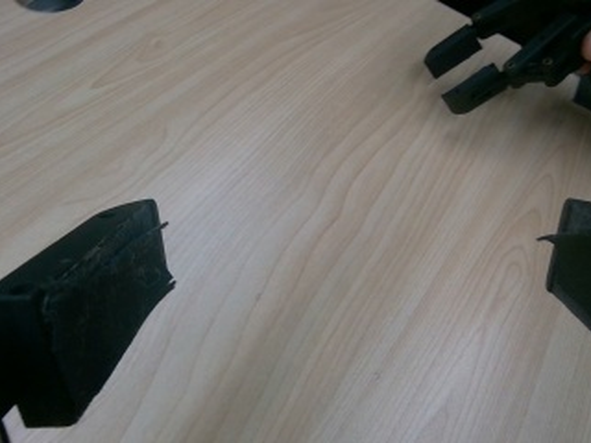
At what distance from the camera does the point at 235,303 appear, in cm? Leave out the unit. 21.8
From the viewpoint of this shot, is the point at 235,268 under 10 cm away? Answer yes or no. no
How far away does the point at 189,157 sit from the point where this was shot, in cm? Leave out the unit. 26.3
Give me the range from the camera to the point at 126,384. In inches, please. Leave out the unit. 7.7
